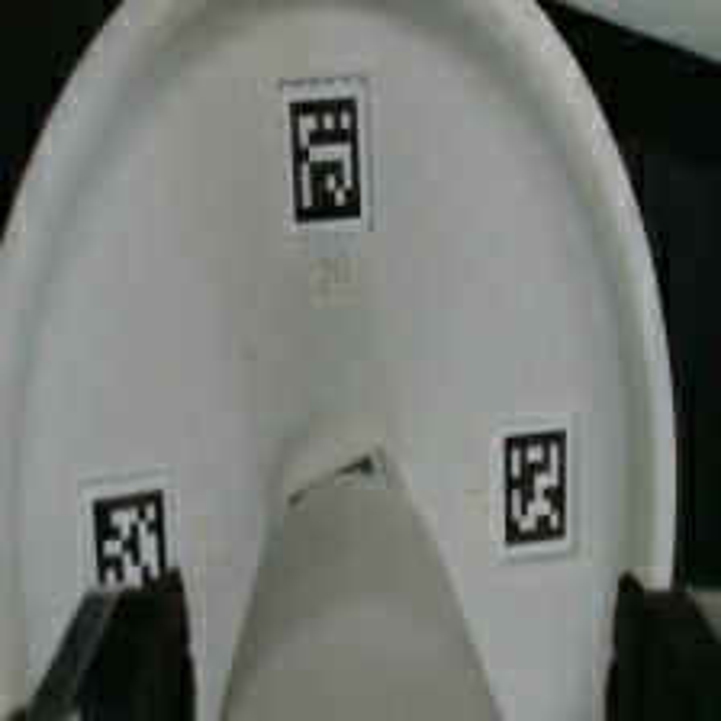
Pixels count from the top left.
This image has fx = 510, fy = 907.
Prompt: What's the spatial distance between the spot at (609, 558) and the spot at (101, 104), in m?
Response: About 0.173 m.

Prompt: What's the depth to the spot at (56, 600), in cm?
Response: About 15.2 cm.

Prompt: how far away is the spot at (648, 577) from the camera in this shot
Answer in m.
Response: About 0.160 m.

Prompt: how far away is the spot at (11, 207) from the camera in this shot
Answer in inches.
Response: About 5.8 in.

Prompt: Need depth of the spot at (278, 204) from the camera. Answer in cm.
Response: About 15.2 cm.

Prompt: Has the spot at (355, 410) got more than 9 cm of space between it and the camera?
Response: Yes.

